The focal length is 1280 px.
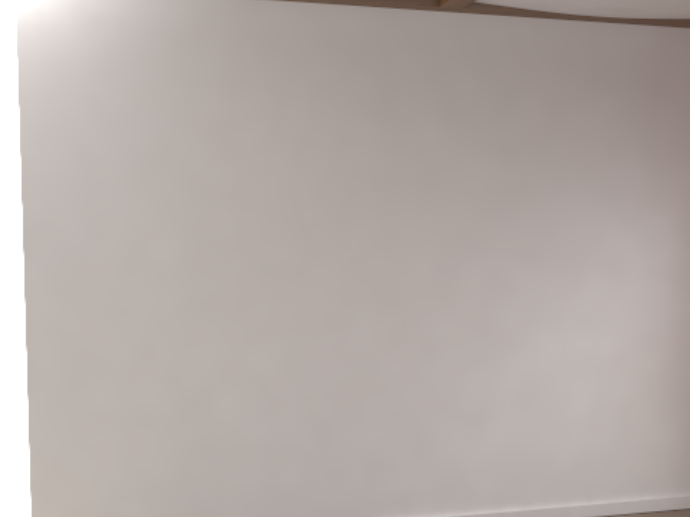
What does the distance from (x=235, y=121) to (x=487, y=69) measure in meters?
1.22

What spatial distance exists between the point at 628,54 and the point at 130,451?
9.89 ft

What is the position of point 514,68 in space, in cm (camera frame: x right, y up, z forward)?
(81, 90, 606)

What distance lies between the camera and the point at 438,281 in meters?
5.97

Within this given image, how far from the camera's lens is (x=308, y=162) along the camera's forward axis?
19.1 ft

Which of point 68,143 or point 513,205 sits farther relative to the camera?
point 513,205

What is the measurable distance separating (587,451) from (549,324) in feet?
2.17

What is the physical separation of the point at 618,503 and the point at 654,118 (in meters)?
1.92

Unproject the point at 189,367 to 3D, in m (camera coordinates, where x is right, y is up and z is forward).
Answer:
(-0.67, -0.48, 5.68)

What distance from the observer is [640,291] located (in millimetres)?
6235

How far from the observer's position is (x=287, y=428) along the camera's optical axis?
19.0 feet

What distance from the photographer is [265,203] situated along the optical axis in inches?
227

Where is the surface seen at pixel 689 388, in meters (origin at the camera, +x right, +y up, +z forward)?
(1.74, -0.65, 6.31)

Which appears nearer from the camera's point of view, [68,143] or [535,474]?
[68,143]

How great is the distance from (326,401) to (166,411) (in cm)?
71

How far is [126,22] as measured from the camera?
221 inches

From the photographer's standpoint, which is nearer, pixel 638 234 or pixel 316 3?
pixel 316 3

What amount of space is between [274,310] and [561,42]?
1.88m

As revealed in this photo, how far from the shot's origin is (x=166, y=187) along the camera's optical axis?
5.65 metres

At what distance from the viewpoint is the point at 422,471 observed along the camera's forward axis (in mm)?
5949

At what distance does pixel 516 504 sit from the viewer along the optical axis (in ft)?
19.9
